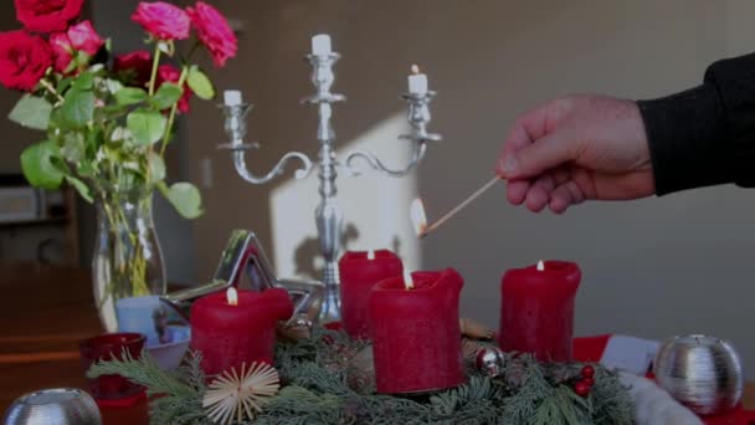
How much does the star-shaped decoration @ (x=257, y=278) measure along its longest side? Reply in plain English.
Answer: Somewhere around 15.7 cm.
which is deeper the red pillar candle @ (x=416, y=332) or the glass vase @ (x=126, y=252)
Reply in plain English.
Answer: The glass vase is more distant.
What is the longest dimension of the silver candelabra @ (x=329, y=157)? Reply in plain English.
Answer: That's around 31.1 cm.
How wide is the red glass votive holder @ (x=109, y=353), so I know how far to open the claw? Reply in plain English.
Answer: It measures about 5.7 cm.
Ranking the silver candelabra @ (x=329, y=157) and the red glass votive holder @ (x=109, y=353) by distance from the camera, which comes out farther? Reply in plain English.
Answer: Farther: the silver candelabra
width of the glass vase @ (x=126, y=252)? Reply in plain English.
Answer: Roughly 6.9 cm.
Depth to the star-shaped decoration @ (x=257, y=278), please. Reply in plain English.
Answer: 112.6 cm or so.
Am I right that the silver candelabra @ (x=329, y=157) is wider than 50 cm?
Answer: no
